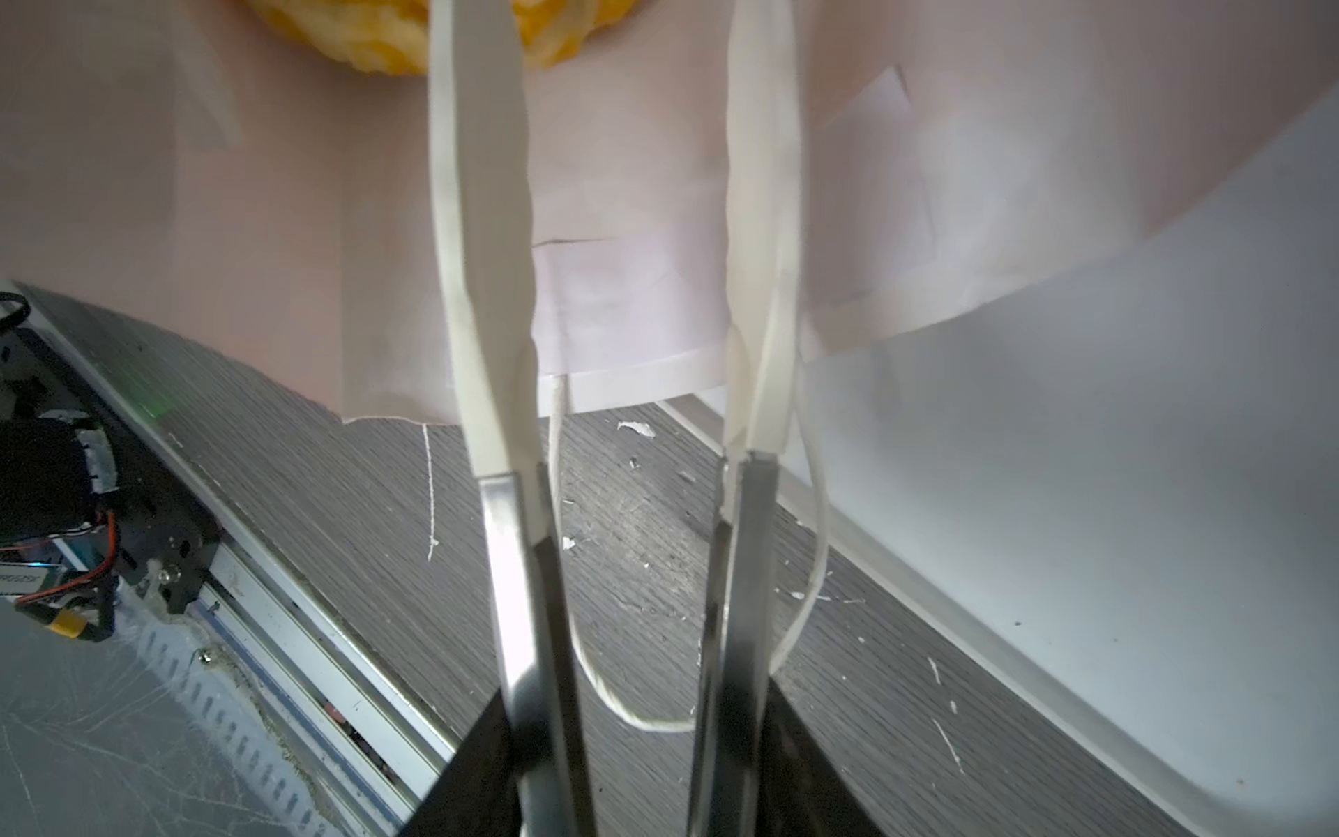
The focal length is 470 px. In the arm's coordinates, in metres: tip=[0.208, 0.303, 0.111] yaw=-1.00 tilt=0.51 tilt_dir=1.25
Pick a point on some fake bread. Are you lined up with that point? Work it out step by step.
Fake bread: pixel (377, 44)
Spot straight below the gripper: (716, 537)
Error right in the picture: about -0.068 m
Error up in the picture: about 0.134 m
Picture right, in the arm's axes = (cos(yaw), sin(yaw)) = (cos(-1.00), sin(-1.00)) = (0.540, -0.841)
Picture up, in the arm's axes = (-sin(yaw), cos(yaw)) = (0.841, 0.540)
Move = error right * picture right + error up * picture up = -0.068 * (0.540, -0.841) + 0.134 * (0.841, 0.540) = (0.076, 0.130) m
Target = tip + move = (0.208, 0.303) + (0.076, 0.130) = (0.284, 0.433) m
Length of the move = sqrt(0.076^2 + 0.130^2) = 0.151 m
Lined up (within 0.02 m)? 0.151 >= 0.02, so no
